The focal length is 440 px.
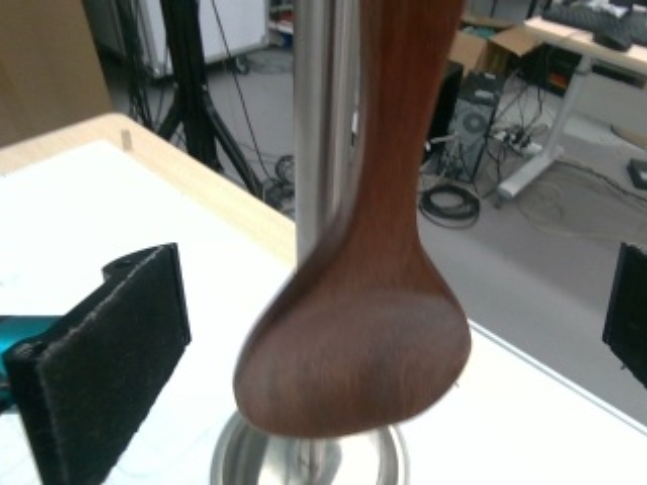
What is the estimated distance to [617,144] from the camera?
2047 mm

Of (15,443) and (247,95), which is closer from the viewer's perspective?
(15,443)

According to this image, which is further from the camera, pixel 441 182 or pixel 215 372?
pixel 441 182

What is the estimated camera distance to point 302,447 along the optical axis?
0.331m

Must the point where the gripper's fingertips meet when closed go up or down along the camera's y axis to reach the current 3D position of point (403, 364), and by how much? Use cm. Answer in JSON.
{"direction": "down", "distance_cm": 3.3}

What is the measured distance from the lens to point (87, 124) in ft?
2.331

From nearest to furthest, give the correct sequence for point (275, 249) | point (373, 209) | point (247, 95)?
point (373, 209) < point (275, 249) < point (247, 95)

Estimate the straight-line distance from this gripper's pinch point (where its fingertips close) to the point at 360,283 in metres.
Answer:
0.007

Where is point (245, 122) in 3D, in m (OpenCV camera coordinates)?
(-0.354, -0.553, 2.042)

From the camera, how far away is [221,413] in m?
0.360

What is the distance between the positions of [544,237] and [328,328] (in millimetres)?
1600

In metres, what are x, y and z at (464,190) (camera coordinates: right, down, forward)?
(0.547, -0.200, 1.677)

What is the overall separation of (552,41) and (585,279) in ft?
2.428

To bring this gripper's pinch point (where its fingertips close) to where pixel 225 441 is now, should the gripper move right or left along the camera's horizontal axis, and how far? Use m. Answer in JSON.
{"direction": "left", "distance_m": 0.090}

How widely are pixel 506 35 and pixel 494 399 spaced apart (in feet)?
8.112

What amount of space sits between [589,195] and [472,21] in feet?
4.510

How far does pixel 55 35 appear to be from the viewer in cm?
166.7

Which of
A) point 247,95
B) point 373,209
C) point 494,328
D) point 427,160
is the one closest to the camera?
point 373,209

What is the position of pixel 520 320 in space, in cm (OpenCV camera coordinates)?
(57.4, 22.6, 124.5)

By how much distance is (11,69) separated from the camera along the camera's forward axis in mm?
1633

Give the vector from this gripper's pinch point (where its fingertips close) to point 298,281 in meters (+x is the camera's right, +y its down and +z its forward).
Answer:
(-0.022, 0.004, 0.004)

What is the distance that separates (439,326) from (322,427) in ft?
0.204

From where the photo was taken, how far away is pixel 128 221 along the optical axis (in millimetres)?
530

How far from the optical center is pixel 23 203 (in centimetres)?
54.7

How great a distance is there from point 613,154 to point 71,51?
2.364 m

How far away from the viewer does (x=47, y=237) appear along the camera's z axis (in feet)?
1.654

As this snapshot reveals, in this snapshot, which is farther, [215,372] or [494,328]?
[494,328]
